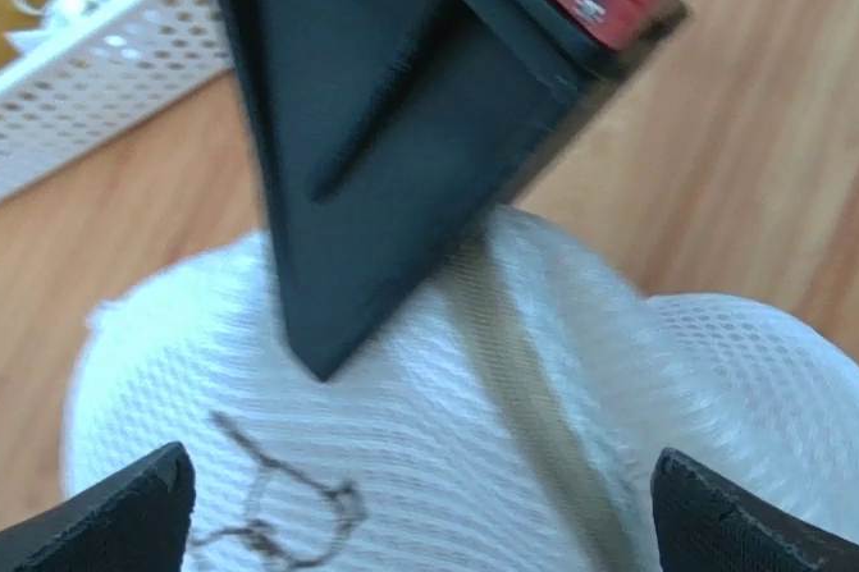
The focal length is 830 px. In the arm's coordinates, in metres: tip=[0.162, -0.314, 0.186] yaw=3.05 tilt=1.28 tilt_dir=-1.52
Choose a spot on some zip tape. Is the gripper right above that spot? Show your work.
Zip tape: at (556, 453)
Where the gripper would land: (449, 485)
Offset right in the picture ≈ 0.022 m
Offset up in the picture ≈ 0.004 m
Picture right, in the arm's axes = (cos(yaw), sin(yaw)) = (cos(3.05), sin(3.05)) = (-0.996, 0.091)
Picture up, in the arm's axes = (-sin(yaw), cos(yaw)) = (-0.091, -0.996)
Move = offset right * picture right + offset up * picture up = 0.022 * (-0.996, 0.091) + 0.004 * (-0.091, -0.996) = (-0.022, -0.002) m
New position = tip + move = (0.162, -0.314) + (-0.022, -0.002) = (0.140, -0.316) m
Length of the move = sqrt((-0.022)^2 + (-0.002)^2) = 0.022 m
Lined up (within 0.02 m)? 0.022 >= 0.02, so no
